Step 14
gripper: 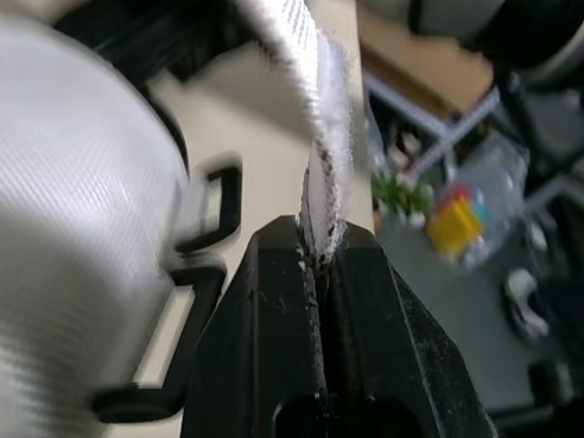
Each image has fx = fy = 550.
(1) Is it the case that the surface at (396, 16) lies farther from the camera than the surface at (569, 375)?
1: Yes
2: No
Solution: 2
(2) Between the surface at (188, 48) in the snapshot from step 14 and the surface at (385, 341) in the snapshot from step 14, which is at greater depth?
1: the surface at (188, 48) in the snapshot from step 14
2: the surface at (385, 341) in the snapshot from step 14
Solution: 1
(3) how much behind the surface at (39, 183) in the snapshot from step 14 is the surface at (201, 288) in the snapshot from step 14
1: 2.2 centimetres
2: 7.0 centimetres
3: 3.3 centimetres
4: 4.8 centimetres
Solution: 1
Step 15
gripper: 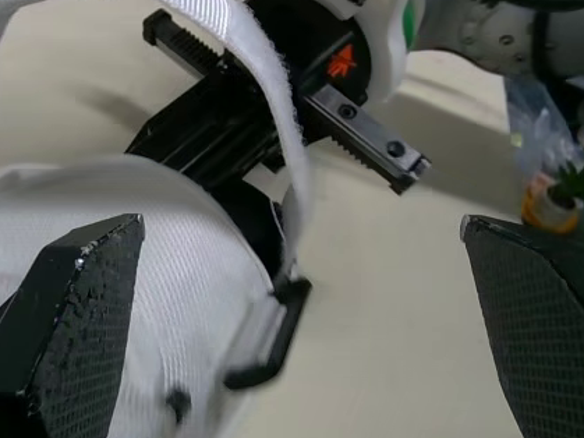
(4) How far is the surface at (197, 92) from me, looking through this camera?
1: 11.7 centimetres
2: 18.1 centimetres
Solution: 2
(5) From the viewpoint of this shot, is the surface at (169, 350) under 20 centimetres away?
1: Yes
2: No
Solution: 1
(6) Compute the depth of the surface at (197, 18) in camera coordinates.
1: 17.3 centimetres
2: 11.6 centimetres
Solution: 2
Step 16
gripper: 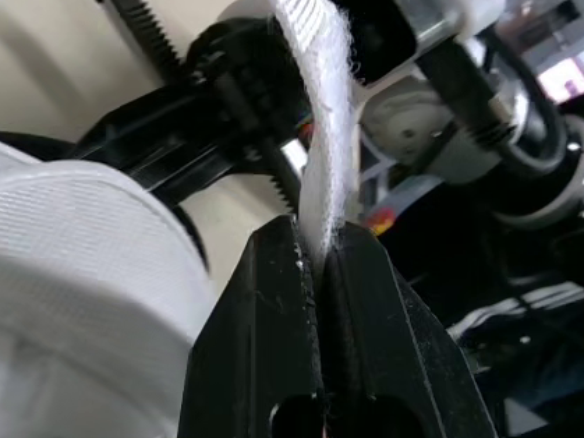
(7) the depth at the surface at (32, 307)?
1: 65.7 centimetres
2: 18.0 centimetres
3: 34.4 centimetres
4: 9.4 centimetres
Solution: 4
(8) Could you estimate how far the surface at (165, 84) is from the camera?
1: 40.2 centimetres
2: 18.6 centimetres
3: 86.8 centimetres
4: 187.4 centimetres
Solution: 2
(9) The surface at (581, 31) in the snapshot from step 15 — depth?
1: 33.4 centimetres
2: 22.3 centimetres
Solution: 2
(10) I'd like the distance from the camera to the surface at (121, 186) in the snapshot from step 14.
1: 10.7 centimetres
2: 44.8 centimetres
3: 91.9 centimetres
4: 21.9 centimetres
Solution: 1
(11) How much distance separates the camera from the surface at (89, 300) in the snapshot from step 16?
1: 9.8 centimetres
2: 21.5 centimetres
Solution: 1
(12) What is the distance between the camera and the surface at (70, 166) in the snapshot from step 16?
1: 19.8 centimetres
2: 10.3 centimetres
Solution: 2
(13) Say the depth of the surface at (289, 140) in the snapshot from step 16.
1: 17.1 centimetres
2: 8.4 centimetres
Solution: 1
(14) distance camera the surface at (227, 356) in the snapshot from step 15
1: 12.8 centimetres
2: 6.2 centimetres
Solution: 1
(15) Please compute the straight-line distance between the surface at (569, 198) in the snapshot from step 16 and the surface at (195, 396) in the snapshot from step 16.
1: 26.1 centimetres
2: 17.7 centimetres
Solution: 1
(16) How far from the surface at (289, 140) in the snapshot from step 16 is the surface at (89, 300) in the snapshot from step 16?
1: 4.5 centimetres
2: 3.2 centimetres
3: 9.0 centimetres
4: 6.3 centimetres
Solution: 3
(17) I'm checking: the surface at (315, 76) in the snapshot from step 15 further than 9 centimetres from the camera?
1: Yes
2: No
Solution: 1
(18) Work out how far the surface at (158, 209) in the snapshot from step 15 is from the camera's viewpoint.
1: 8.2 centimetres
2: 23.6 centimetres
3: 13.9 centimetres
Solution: 3
